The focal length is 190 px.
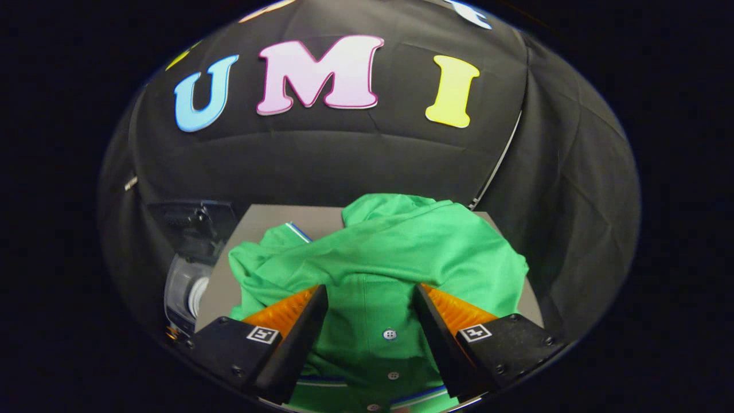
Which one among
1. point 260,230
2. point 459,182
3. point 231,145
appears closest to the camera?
point 260,230

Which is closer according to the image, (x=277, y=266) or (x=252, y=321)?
(x=252, y=321)

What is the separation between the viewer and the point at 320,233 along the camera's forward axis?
23.0 centimetres

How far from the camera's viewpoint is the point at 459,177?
0.633 m

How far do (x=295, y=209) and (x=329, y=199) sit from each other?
395mm

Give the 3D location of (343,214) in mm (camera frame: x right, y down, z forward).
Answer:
(-40, 1, 255)

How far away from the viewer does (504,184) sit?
1.960 ft

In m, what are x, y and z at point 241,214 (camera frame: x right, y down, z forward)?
(-0.550, 0.002, 0.649)

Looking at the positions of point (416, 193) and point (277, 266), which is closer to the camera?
point (277, 266)

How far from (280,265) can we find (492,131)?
716 millimetres

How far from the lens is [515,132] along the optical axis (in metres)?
0.482

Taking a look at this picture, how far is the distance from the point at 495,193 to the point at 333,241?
0.726 metres

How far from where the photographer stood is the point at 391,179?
2.037 ft

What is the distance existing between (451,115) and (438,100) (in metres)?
0.068

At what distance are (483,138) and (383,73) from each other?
0.408m

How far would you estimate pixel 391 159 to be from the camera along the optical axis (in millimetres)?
566

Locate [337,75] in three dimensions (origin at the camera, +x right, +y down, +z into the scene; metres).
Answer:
(-0.094, -0.426, 0.360)

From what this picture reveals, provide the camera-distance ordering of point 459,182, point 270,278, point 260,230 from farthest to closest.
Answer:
point 459,182 → point 260,230 → point 270,278

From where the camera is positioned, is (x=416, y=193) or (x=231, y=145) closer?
(x=231, y=145)

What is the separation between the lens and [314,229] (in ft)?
0.771

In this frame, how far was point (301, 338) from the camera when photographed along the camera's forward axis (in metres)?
0.073

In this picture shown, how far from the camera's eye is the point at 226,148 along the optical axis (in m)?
0.450

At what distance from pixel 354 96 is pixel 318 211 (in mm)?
393
